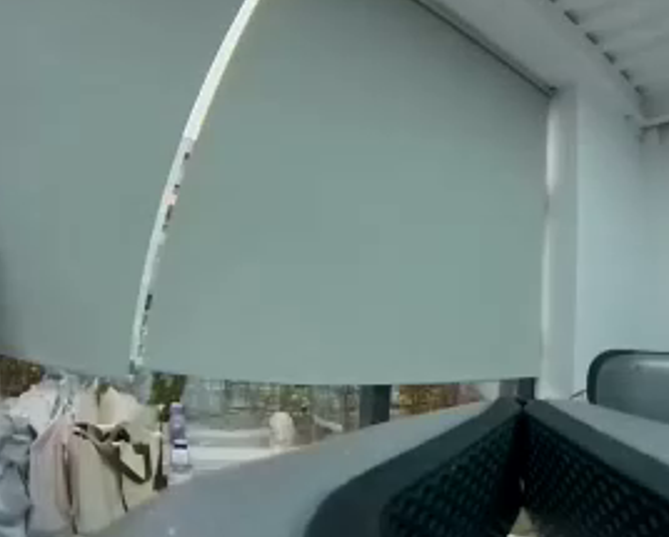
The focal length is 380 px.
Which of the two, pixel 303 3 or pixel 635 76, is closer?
pixel 303 3

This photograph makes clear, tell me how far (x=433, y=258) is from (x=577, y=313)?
844 mm

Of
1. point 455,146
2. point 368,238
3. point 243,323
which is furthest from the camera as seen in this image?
point 455,146

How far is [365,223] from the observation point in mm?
1490

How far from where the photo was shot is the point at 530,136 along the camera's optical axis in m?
1.908

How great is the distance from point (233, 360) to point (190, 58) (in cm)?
97.8

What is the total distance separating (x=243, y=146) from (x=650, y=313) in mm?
2678

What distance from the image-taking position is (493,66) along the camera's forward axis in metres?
1.821

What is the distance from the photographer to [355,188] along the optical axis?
1477 millimetres

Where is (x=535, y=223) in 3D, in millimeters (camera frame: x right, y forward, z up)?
(1077, 1868, 236)

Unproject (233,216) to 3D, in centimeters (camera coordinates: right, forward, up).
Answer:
(-33.0, 131.4, 16.2)

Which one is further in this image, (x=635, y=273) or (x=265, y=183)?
(x=635, y=273)

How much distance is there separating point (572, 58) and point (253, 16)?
1787 millimetres

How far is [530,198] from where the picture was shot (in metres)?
1.869

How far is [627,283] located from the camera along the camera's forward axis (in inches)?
74.91

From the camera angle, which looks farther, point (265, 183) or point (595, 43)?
point (595, 43)

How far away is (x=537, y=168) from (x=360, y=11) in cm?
130.0

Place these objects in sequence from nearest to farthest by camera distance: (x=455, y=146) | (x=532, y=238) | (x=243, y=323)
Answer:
(x=243, y=323)
(x=455, y=146)
(x=532, y=238)

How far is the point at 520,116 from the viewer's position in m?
1.888

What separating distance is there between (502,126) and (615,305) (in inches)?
50.91

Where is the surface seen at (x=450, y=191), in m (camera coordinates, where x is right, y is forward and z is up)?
(0.507, 1.652, 0.351)

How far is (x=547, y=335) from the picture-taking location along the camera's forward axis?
1.782 metres

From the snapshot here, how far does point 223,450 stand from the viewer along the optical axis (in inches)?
62.59
